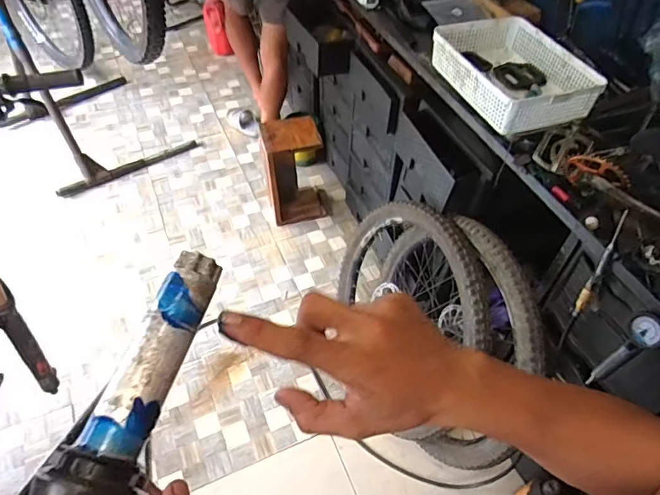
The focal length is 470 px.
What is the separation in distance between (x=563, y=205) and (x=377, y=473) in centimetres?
95.2

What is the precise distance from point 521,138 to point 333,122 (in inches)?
46.65

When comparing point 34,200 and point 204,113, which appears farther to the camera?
point 204,113

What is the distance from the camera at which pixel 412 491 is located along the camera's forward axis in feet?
4.49

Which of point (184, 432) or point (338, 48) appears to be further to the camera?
point (338, 48)

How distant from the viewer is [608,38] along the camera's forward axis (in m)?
1.14

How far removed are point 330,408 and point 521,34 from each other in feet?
3.63

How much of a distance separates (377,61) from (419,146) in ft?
1.26

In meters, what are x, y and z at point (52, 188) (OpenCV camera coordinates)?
(-1.162, -0.251, 2.079)

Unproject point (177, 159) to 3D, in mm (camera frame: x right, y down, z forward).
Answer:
(-722, -420, 2303)

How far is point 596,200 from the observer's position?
910 mm

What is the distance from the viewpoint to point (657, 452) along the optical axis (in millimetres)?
342

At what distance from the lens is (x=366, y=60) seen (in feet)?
4.94

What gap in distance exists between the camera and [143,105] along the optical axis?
254.0 centimetres

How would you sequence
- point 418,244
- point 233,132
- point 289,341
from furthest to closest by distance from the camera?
point 233,132 → point 418,244 → point 289,341

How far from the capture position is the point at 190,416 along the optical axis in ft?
4.93

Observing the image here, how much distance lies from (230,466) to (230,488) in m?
0.07

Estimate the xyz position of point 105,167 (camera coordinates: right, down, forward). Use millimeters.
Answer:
(-1009, -361, 2212)

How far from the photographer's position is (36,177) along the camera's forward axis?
6.981ft

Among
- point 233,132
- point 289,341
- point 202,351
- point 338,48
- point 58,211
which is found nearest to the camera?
point 289,341

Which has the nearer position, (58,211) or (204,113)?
(58,211)

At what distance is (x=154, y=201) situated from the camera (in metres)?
2.11

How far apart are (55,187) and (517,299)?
1918 mm
